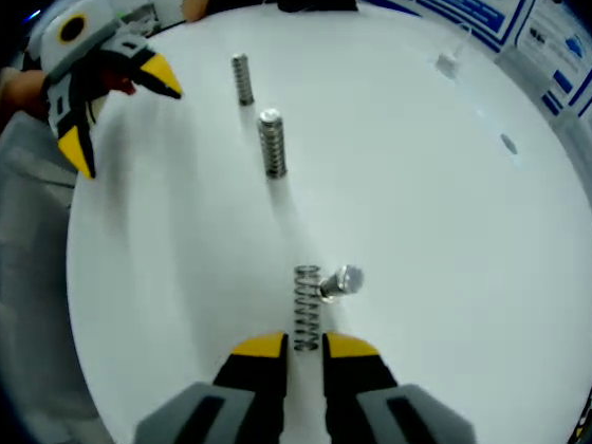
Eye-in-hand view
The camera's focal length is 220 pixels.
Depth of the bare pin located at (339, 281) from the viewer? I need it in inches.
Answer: Maybe 3.2 in.
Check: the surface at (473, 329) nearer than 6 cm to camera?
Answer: no
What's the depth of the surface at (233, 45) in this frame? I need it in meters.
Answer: The surface at (233, 45) sits about 0.265 m away.
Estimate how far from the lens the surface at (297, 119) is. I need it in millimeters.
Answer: Approximately 188 mm.
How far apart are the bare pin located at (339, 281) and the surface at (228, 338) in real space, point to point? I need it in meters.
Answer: I get 0.087 m.
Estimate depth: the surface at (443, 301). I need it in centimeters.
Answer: 12.8 cm, roughly.
